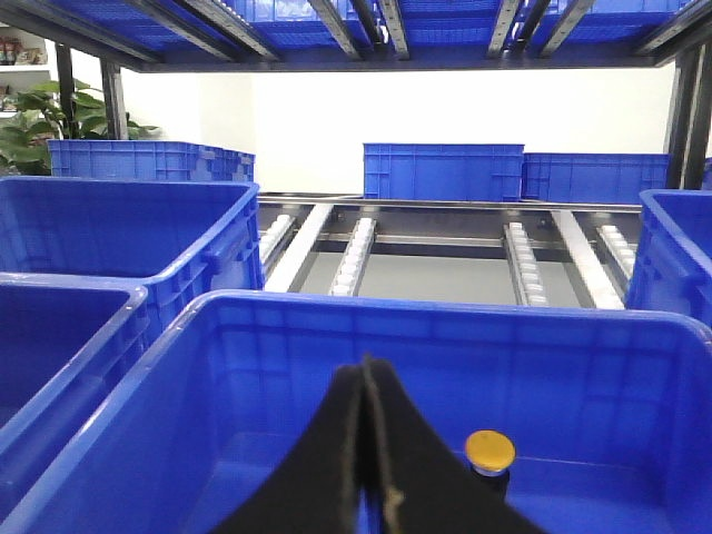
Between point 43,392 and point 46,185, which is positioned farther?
point 46,185

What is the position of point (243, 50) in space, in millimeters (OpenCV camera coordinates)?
(-425, -791, 2139)

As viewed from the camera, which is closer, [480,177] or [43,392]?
[43,392]

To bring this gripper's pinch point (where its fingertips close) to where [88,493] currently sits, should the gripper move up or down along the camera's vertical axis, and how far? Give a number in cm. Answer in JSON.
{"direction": "down", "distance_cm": 11.3}

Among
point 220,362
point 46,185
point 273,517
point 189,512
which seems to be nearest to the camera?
point 273,517

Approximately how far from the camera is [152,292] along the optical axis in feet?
1.727

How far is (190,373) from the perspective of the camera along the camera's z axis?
0.471 meters

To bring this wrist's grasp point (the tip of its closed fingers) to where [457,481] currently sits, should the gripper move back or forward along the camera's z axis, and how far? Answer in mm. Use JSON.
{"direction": "back", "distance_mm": 45}

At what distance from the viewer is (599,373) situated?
0.473 m

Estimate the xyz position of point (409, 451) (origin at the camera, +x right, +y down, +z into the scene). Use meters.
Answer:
(0.008, 0.028, 0.079)

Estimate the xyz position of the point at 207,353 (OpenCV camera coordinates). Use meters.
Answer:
(-0.133, 0.090, 0.502)

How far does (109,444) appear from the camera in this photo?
0.357m

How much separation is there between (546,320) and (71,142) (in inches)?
60.06

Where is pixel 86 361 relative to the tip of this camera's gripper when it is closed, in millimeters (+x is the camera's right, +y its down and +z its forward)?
(-205, 49, 302)

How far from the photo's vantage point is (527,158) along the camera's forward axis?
1780 mm

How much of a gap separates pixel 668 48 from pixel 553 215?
3.699ft

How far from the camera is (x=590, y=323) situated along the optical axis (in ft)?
1.497

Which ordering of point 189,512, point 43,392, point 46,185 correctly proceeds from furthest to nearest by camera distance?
point 46,185 > point 189,512 > point 43,392

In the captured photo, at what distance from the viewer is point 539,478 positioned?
0.502m

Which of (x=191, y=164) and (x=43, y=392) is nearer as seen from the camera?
(x=43, y=392)

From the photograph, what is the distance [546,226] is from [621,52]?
1.182 m

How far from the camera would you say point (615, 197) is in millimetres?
1825

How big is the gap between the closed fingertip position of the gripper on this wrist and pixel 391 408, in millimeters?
26

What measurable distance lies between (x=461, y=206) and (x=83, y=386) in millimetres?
868

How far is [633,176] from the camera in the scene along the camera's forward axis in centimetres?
181.8

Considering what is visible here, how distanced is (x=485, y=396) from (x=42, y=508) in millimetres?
352

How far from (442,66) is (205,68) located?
0.927 m
